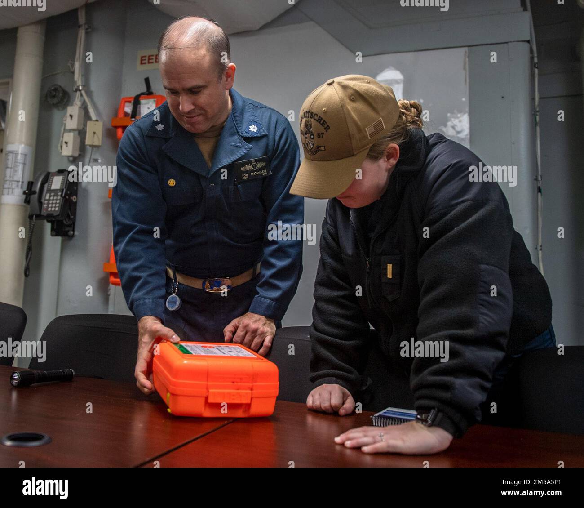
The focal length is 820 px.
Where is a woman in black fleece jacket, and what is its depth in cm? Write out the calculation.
Pixel: (413, 265)
Edge pixels: (363, 77), (451, 440)
Span in the image = sqrt((451 - 363)**2 + (440 - 77)**2) = 374 px
Actual span ~ 65.1 cm
Distance = focal length * actual span / span in the image = 820 * 65.1 / 374 = 142.7 cm
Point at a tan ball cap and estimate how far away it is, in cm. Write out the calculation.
Pixel: (342, 132)
Edge pixels: (305, 196), (372, 77)
Span in the image = sqrt((372 - 305)**2 + (196 - 77)**2) = 137 px
Actual span ~ 23.4 cm
Distance = focal length * actual span / span in the image = 820 * 23.4 / 137 = 140.1 cm
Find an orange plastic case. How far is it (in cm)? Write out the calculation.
Pixel: (214, 380)
Edge pixels: (152, 369), (277, 389)
Span in the image = sqrt((277 - 152)**2 + (389 - 369)**2) = 127 px
Actual span ~ 22.1 cm
Distance = focal length * actual span / span in the image = 820 * 22.1 / 127 = 142.7 cm
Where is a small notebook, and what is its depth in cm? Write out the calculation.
Pixel: (392, 416)
Edge pixels: (371, 420), (415, 413)
Span in the image = sqrt((415 - 371)**2 + (420 - 413)**2) = 45 px
Actual span ~ 7.6 cm
Distance = focal length * actual span / span in the image = 820 * 7.6 / 45 = 138.5 cm
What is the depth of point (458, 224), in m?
1.348
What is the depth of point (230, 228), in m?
1.977
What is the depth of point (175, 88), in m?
1.832
